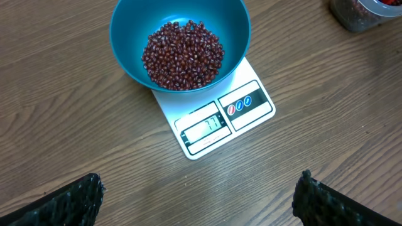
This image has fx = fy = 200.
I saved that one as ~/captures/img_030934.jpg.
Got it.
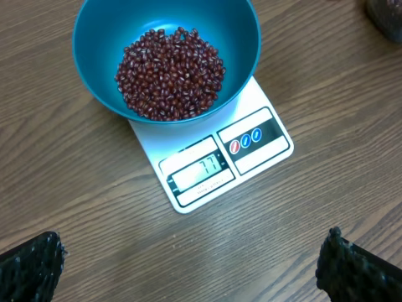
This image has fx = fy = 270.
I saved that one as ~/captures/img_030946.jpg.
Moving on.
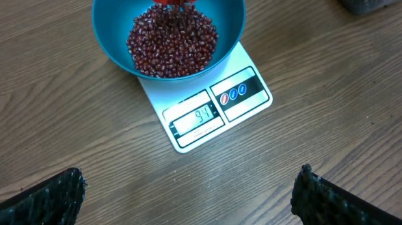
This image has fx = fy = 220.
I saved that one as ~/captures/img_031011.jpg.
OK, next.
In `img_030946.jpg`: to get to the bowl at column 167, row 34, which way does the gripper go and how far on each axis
left: 3.3 cm; up: 5.6 cm; forward: 27.0 cm
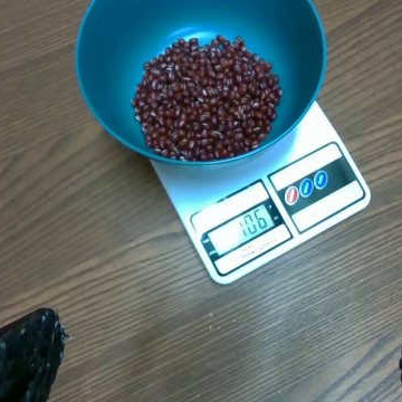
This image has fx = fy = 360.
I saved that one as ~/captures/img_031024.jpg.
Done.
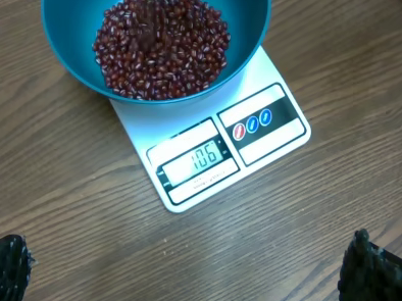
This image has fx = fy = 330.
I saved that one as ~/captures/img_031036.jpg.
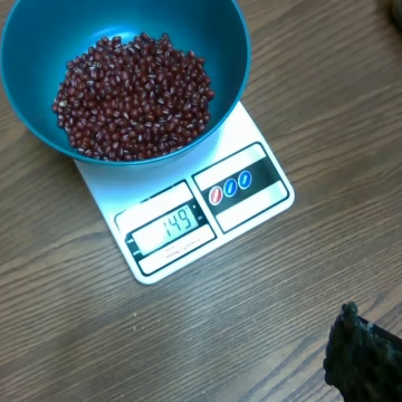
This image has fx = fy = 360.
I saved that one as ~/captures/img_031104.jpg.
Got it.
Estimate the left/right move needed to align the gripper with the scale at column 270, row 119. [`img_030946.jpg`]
right: 8.5 cm
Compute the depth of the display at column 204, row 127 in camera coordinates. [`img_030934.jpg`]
29.8 cm
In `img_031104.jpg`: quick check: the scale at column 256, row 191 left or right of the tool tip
right
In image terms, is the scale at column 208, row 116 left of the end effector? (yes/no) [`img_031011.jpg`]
no
